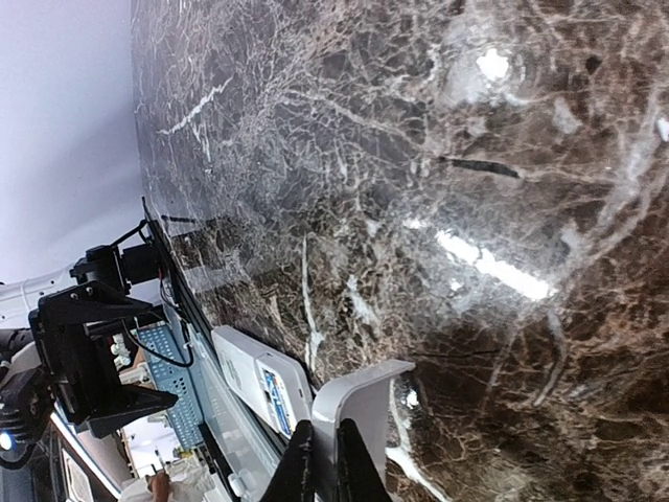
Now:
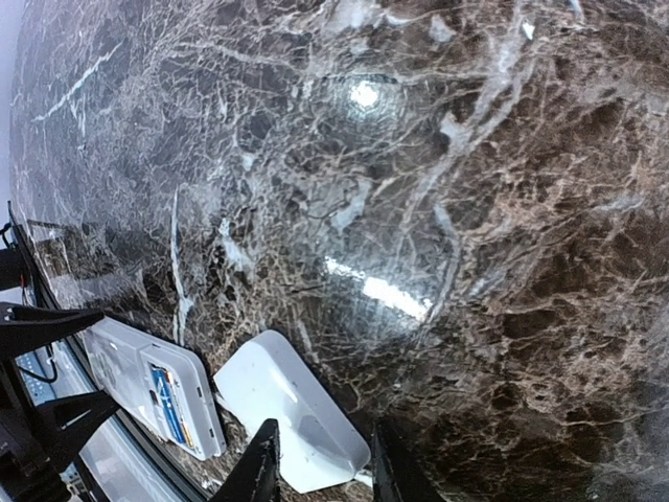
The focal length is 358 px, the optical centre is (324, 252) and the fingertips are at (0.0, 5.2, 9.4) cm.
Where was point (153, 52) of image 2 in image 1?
[265, 94]
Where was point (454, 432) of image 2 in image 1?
[538, 497]
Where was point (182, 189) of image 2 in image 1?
[310, 238]
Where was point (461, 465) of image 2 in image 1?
out of view
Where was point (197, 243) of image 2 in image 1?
[327, 289]
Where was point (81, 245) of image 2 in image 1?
[216, 258]
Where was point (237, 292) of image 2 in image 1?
[364, 341]
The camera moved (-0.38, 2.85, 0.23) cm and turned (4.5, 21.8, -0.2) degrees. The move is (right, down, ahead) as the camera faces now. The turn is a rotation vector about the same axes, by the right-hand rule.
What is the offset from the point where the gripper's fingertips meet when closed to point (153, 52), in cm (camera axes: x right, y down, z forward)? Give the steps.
Match in image 1: (265, 94)
Lens distortion: too large to triangulate
Estimated depth ≈ 12.6 cm
Right of the camera ≈ -7.4 cm
Down from the camera ≈ -8.6 cm
From the fingertips = (right, down, depth) - fingertips = (-7.4, -8.6, 12.6) - (0.0, 5.2, 9.4) = (-7.4, -13.8, 3.2) cm
Between the fingers? no
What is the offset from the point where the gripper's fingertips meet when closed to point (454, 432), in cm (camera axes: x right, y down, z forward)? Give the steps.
Match in image 1: (538, 497)
Lens distortion: too large to triangulate
Estimated depth ≈ 8.1 cm
Right of the camera ≈ 3.4 cm
Down from the camera ≈ 4.7 cm
From the fingertips = (right, down, depth) - fingertips = (3.4, 4.7, 8.1) - (0.0, 5.2, 9.4) = (3.4, -0.5, -1.3) cm
Between the fingers? maybe
